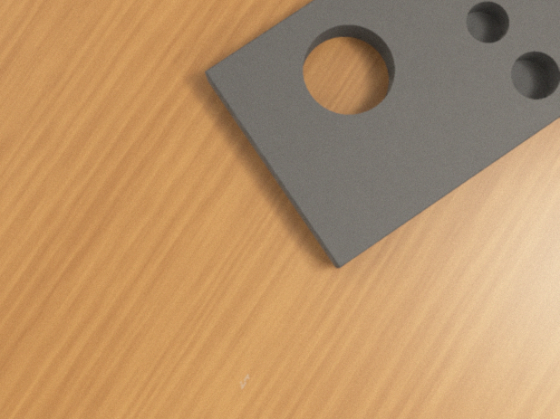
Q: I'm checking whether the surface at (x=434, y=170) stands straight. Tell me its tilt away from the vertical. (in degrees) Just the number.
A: 90
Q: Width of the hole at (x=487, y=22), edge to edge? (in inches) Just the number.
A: 0.6
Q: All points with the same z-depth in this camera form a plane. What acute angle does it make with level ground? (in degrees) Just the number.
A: 5
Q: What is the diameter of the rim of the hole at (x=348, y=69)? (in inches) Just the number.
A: 1.3
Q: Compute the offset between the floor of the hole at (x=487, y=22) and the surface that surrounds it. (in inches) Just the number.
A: 0.4
